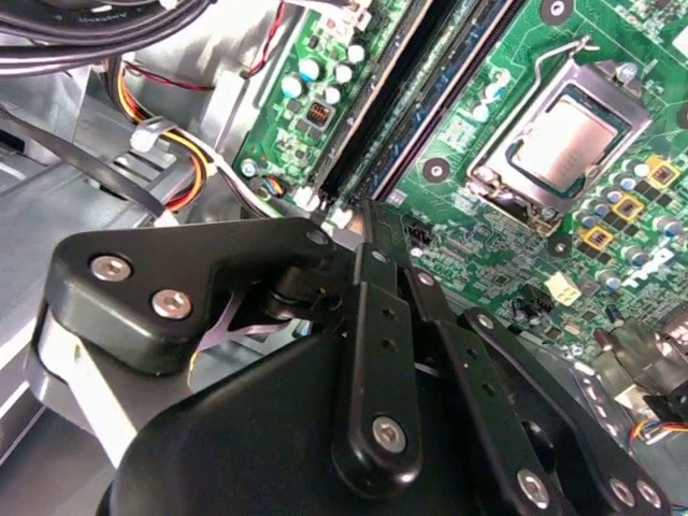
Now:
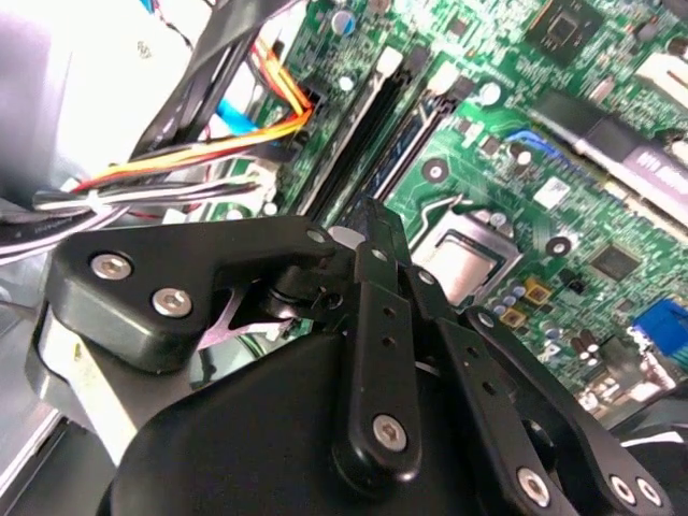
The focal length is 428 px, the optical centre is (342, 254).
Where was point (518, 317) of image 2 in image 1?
[636, 206]
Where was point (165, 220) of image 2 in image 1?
[219, 88]
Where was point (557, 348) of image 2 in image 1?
[669, 254]
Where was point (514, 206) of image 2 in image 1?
[646, 57]
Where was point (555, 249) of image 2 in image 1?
[687, 118]
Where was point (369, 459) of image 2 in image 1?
on the gripper
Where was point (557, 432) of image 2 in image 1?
on the gripper
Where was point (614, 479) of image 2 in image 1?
on the gripper
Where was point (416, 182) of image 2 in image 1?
[530, 24]
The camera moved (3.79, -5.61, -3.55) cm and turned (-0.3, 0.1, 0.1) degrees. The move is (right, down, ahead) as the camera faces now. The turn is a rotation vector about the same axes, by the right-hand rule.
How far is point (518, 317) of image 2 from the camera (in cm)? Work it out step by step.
Match in image 1: (636, 206)
Lens distortion: small
Without the rotation = (636, 206) rotated by (0.3, -0.1, -0.1) degrees = (635, 203)
Disparity in x = 635 - 518 = 117 px
Pixels from centre = 635 - 342 = 293 px
Depth = (focal length * move right - pixels from centre * move ahead) / disparity = (428 * 3.79 - 293 * (-3.55)) / 117 = (1622.12 - (-1040.15)) / 117 = 2662.27 / 117 = 22.8 cm
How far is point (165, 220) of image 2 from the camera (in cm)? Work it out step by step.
Match in image 1: (219, 88)
Lens distortion: small
Without the rotation = (219, 88) rotated by (0.3, -0.1, -0.1) degrees = (218, 86)
Disparity in y = 86 - 220 = -134 px
Pixels from centre = 86 - 254 = -168 px
Depth = (focal length * move down - pixels from centre * move ahead) / disparity = (428 * (-5.61) - (-168) * (-3.55)) / (-134) = (-2401.08 - 596.4) / (-134) = -2997.48 / (-134) = 22.4 cm
